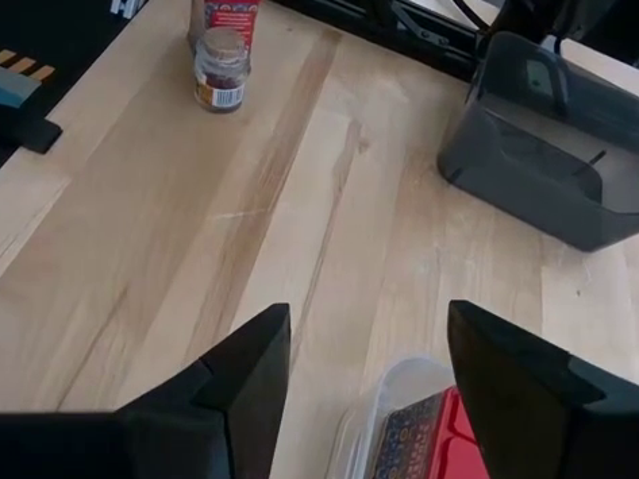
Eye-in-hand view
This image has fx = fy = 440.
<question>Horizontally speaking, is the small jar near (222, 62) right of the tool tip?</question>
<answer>no</answer>
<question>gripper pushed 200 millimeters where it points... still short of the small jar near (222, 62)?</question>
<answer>yes</answer>
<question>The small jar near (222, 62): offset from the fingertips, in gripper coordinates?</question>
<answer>left: 87 millimeters / up: 68 millimeters / forward: 260 millimeters</answer>
